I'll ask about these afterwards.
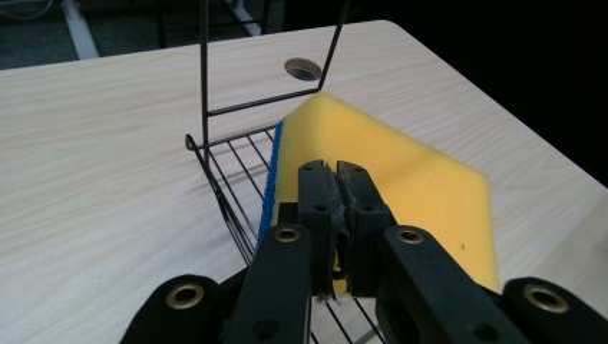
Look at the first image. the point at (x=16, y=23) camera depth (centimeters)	123.5
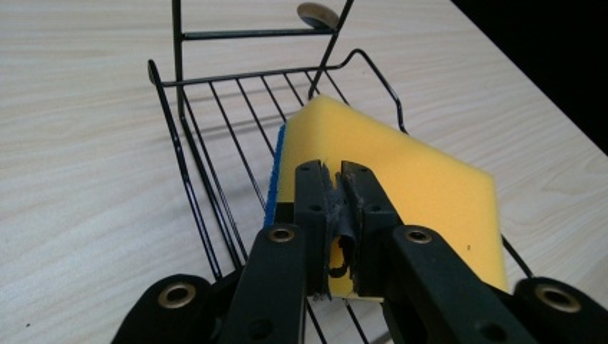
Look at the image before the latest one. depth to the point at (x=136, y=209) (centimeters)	23.8
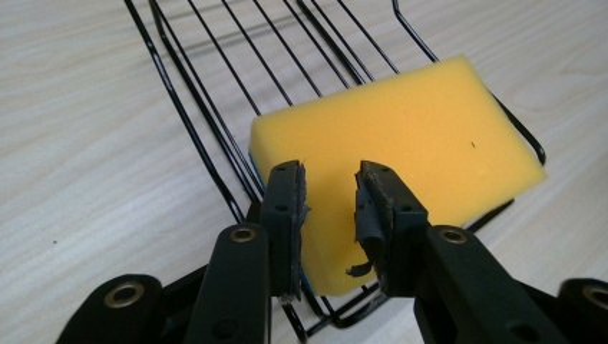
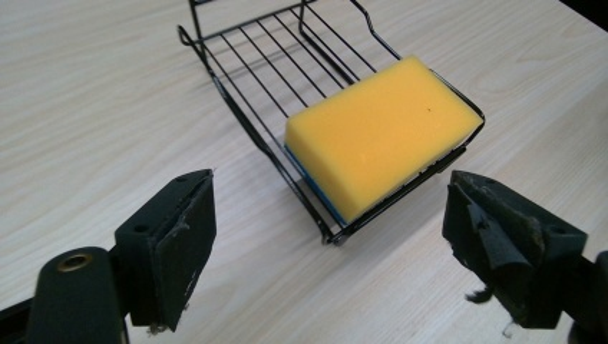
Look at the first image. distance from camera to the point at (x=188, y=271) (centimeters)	21.8
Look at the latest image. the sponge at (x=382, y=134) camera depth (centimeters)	19.1
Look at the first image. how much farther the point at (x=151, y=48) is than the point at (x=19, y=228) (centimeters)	110.9
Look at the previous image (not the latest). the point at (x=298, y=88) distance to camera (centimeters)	21.0
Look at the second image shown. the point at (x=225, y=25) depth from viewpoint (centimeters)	28.2
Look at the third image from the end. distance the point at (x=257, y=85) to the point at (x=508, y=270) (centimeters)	23.7
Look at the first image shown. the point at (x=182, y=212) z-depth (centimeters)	24.5
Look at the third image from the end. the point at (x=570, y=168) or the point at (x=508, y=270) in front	point at (x=508, y=270)
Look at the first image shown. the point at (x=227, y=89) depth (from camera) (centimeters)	34.7
